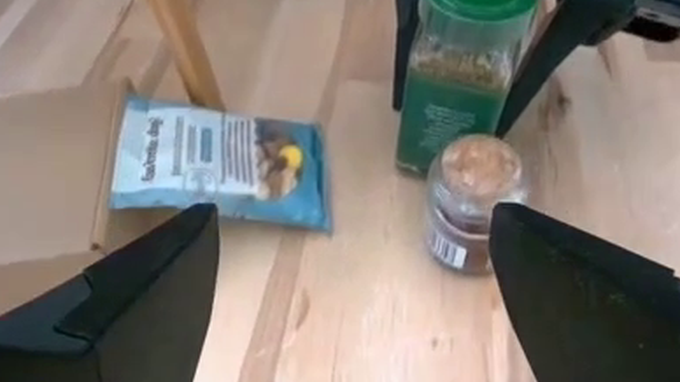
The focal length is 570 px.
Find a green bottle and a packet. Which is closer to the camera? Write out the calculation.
Green bottle: pixel (477, 2), depth ≈ 22.0 cm
Packet: pixel (240, 163), depth ≈ 27.3 cm
Depths: 22.0 < 27.3
Closer: green bottle
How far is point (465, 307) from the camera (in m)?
0.248
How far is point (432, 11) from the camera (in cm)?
22.5
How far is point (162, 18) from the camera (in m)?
0.273
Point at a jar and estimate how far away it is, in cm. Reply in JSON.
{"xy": [477, 165], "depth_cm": 22.5}
